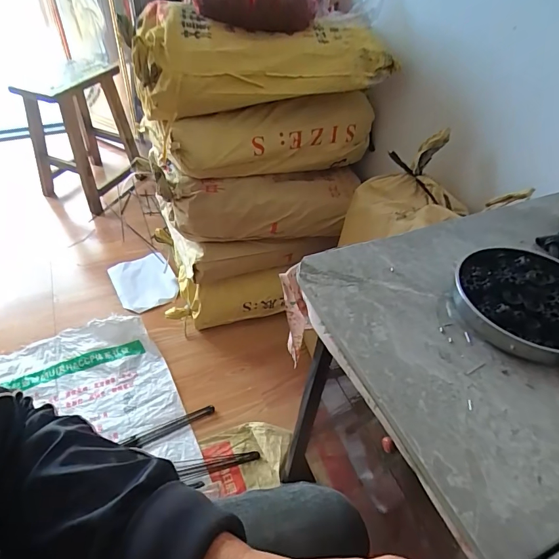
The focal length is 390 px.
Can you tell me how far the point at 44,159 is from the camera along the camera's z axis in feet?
6.419

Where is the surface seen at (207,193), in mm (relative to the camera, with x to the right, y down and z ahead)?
(-206, -238, 1086)

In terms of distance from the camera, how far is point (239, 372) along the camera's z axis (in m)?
1.282

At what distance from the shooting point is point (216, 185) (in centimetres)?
107.9

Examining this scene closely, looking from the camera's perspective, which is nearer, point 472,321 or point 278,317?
point 472,321

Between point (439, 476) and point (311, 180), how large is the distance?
3.572 feet

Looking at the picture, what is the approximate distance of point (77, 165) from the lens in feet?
6.039

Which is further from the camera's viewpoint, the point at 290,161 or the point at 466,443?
the point at 290,161

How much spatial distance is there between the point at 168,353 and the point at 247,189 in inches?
23.43

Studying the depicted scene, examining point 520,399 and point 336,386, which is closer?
point 520,399

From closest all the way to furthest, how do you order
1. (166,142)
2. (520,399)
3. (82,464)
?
(82,464), (520,399), (166,142)

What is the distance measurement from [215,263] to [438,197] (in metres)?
0.629

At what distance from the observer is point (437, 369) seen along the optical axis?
37.4 cm

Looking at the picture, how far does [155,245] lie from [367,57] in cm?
110.8

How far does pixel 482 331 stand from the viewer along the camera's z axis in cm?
40.8

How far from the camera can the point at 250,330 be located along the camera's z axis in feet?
4.634

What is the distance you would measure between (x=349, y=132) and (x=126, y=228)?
1.152 m

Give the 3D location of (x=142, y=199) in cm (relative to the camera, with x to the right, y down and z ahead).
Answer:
(-72.7, -41.8, 201.7)

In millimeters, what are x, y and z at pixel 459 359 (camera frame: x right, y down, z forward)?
(167, 76, 386)

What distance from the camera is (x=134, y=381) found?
121.4 cm

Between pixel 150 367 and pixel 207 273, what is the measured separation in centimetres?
36.3

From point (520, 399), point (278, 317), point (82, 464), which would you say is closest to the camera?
point (82, 464)

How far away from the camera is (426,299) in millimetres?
440
